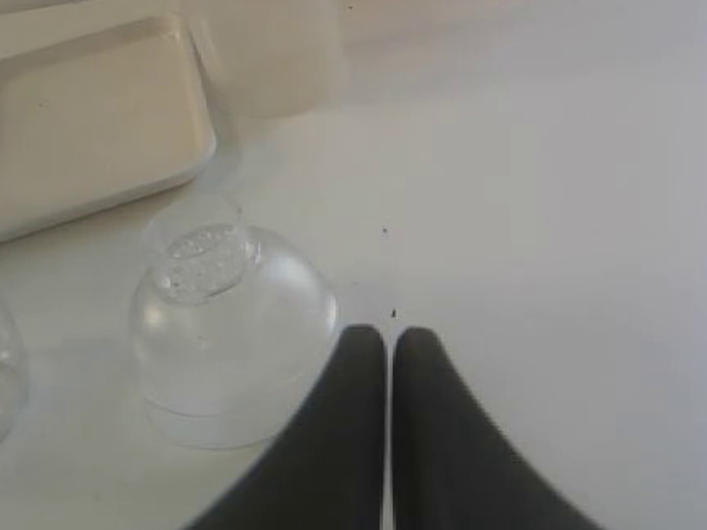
Weighing the point at (642, 462) against the point at (632, 193) for camera distance, the nearer is the point at (642, 462).
The distance of the point at (427, 247) from the point at (619, 324) is about 3.9 inches.
From the viewpoint of this photo, the point at (619, 324) is 13.1 inches away.
The camera sees the point at (427, 247) at a depth of 15.3 inches.
In the depth comparison of the point at (202, 157) and the point at (223, 288), the closer one is the point at (223, 288).
The point at (702, 300) is at a depth of 13.2 inches.
The point at (702, 300) and the point at (642, 462) are 3.3 inches apart.
